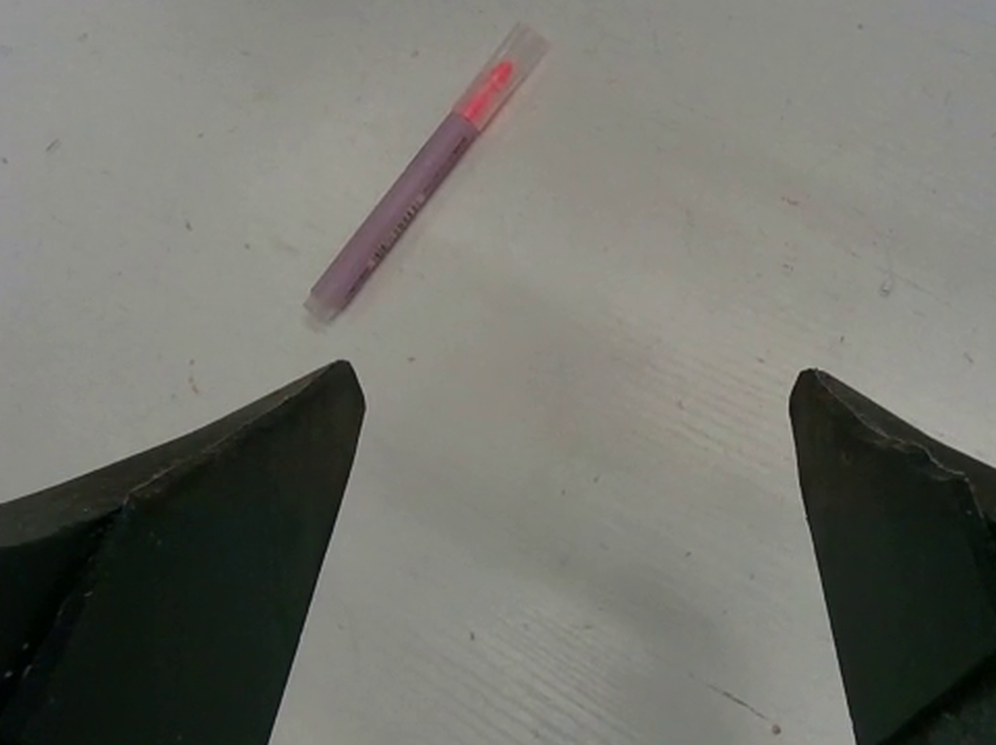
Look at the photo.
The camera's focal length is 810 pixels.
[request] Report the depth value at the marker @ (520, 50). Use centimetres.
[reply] 28.0 cm
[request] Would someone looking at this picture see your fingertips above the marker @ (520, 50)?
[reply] No
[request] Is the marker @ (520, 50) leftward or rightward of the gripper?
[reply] Left
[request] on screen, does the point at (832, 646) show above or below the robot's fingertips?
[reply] Below
